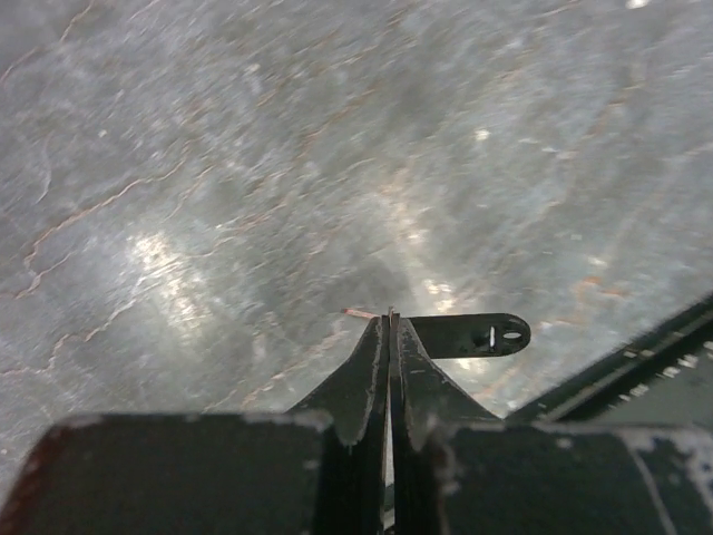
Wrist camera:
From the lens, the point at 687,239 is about 22.9 centimeters away.
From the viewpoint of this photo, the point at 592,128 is 21.1 centimeters away.
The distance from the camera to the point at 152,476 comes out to 3.2 centimeters.
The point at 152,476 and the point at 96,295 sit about 17.0 centimeters from each other.
